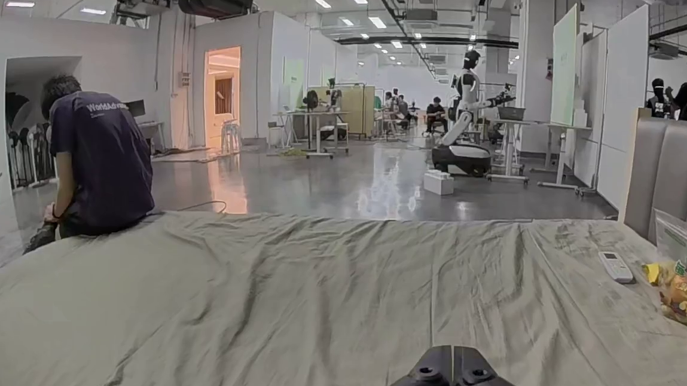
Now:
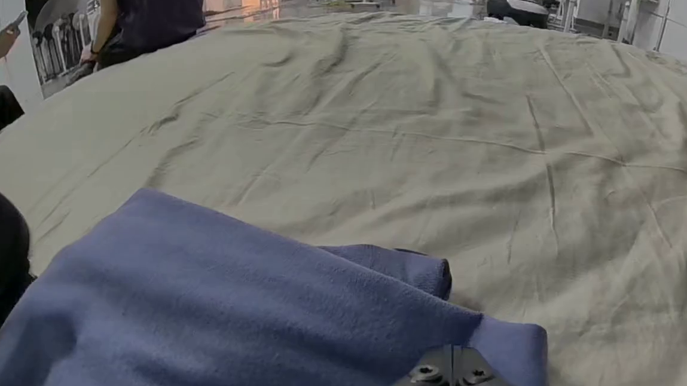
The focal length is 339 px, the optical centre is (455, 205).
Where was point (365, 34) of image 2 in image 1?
[277, 267]
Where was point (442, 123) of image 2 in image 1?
out of view
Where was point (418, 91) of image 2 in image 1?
[295, 382]
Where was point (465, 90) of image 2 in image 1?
[334, 378]
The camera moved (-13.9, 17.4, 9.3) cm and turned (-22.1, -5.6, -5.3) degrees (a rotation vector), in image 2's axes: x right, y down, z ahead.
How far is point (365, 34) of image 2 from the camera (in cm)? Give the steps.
In image 1: (277, 267)
Lens distortion: too large to triangulate
Depth ≈ 59.1 cm
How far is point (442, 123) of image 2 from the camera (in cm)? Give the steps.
In image 1: out of view, so can't triangulate
Depth ≈ 29.1 cm
